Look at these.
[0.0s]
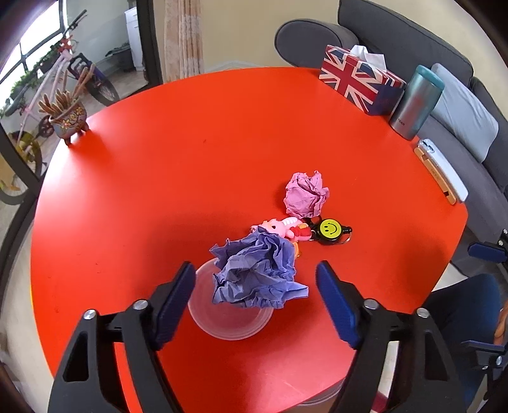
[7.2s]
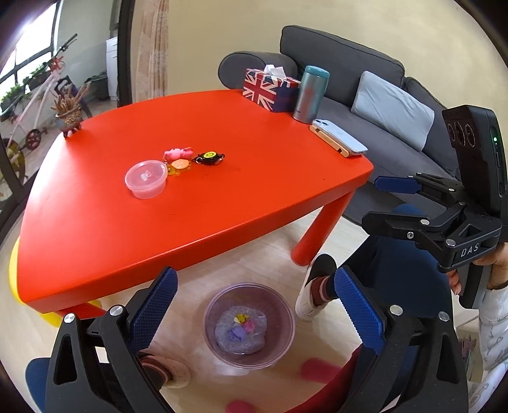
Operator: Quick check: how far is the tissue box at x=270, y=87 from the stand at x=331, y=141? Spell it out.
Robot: Two hundred twenty-three millimetres
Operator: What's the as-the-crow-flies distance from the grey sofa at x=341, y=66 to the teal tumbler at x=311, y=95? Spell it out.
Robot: Seven hundred thirty-seven millimetres
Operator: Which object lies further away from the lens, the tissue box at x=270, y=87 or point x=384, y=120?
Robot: Point x=384, y=120
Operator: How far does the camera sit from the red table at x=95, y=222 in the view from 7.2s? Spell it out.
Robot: One hundred eighty-seven millimetres
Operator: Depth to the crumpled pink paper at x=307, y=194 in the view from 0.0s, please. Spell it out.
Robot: One hundred fifty-six millimetres
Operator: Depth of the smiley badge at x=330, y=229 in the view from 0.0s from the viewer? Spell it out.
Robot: One hundred sixty-five millimetres
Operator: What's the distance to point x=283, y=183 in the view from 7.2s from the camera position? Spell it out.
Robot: Two hundred eighty-nine millimetres
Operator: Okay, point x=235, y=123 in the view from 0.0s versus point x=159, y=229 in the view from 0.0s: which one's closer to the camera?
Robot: Point x=159, y=229 in the view from 0.0s
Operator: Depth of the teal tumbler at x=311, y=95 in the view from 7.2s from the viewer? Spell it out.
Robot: Four hundred ten millimetres
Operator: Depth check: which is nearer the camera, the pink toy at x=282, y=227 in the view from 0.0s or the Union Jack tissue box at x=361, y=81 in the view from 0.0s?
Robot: The pink toy
